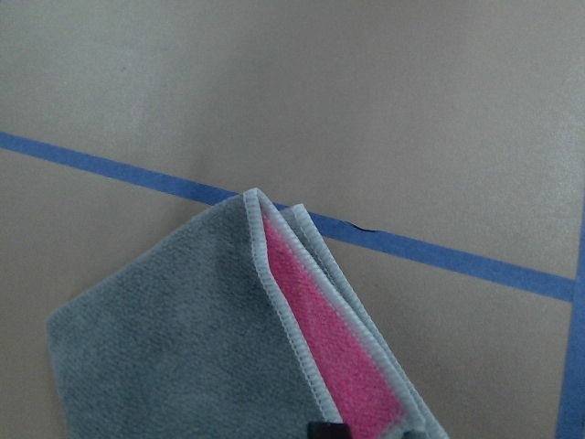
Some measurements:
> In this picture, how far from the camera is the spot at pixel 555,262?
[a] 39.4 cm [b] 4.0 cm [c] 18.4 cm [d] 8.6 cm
c
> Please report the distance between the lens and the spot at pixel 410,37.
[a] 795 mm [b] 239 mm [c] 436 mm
b
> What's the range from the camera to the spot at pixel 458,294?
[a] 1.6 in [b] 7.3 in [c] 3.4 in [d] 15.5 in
b
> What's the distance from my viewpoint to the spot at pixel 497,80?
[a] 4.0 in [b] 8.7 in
b
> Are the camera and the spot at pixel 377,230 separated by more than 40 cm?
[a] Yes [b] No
b
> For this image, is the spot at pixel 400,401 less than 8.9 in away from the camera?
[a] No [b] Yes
b
